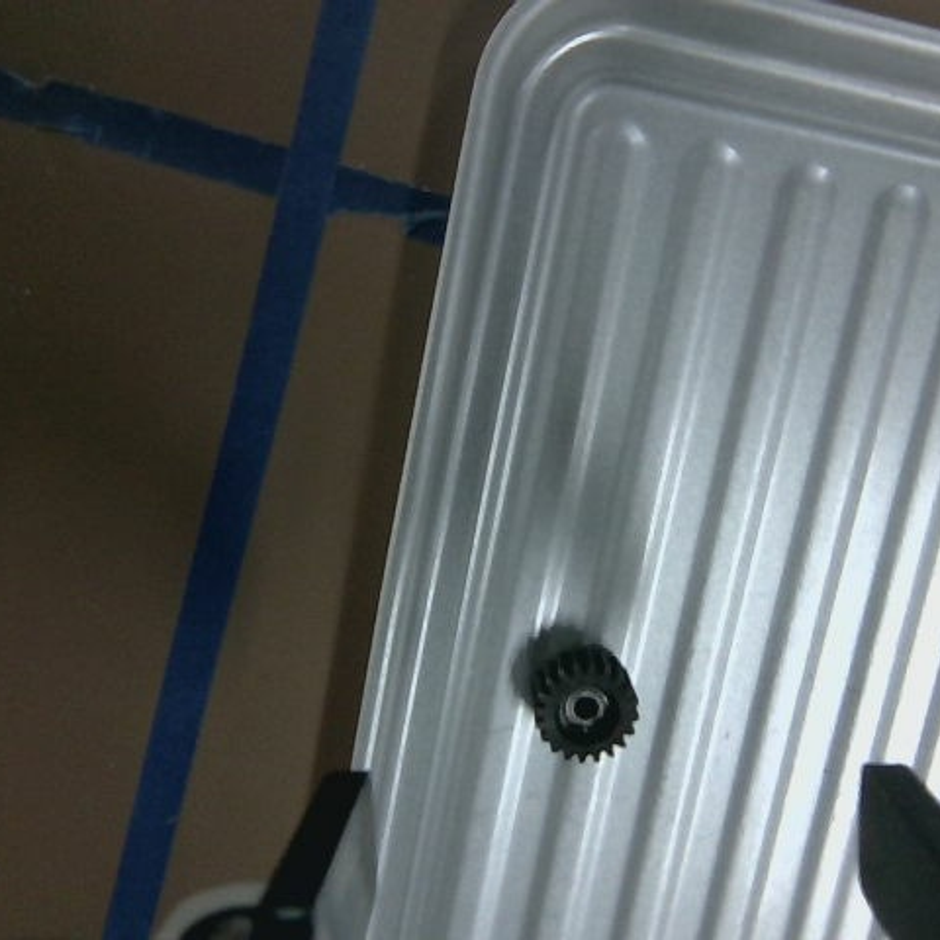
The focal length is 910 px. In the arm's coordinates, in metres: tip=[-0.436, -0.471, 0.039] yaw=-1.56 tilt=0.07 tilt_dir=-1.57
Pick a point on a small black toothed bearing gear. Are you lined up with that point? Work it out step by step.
Small black toothed bearing gear: at (582, 686)
Spot straight below the gripper: (597, 750)
Gap right in the image ≈ -0.003 m
Gap up in the image ≈ 0.013 m
Image right, in the arm's axes = (cos(yaw), sin(yaw)) = (cos(-1.56), sin(-1.56)) = (0.011, -1.000)
Image up, in the arm's axes = (-sin(yaw), cos(yaw)) = (1.000, 0.011)
Move = gap right × image right + gap up × image up = -0.003 × (0.011, -1.000) + 0.013 × (1.000, 0.011) = (0.013, 0.003) m
New position = tip + move = (-0.436, -0.471) + (0.013, 0.003) = (-0.423, -0.468) m
Distance to move = √(0.013² + 0.003²) = 0.013 m
Lined up (within 0.02 m)? 0.013 < 0.02, so yes
